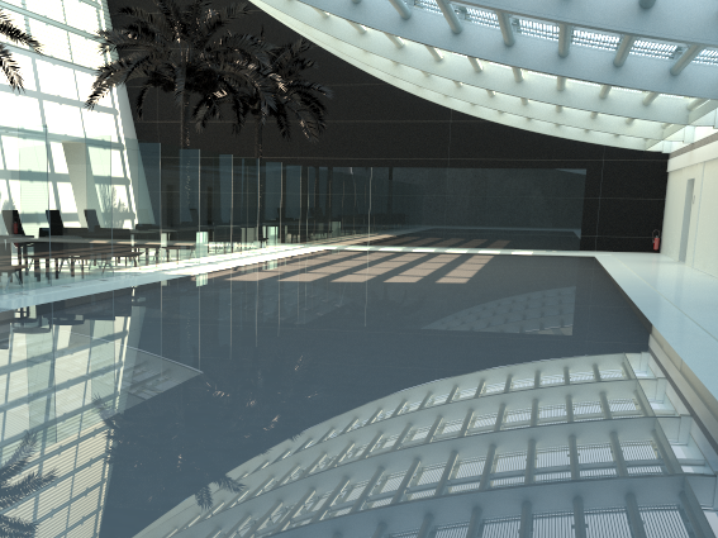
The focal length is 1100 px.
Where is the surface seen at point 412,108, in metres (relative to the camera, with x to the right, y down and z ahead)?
(1.76, -5.37, 40.20)

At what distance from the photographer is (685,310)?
17.2m

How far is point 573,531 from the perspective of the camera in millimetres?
5340

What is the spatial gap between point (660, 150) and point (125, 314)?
88.7ft

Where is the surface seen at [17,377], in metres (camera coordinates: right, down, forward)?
(-2.97, 0.91, 9.44)

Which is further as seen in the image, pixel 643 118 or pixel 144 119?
pixel 144 119

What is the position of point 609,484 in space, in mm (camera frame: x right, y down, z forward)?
(1432, 1220, 6324)

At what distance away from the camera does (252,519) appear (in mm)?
5318

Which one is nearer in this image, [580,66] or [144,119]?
[580,66]

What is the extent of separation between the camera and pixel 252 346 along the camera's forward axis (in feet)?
39.5

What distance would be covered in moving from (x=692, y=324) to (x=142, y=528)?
11597 mm

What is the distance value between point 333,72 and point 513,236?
28.0ft

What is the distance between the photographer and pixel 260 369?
1037 cm

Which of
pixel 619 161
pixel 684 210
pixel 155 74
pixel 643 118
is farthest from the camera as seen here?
pixel 619 161

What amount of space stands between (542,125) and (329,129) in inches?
287

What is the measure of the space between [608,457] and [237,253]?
2422cm

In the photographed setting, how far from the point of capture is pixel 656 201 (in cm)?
3903

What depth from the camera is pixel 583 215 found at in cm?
3944

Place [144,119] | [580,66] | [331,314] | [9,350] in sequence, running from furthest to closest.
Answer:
[144,119] > [580,66] > [331,314] > [9,350]

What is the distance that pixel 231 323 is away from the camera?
46.8 feet

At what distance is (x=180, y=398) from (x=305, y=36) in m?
32.7

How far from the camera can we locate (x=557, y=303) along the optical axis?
18542 millimetres

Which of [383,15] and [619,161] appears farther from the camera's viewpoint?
[619,161]
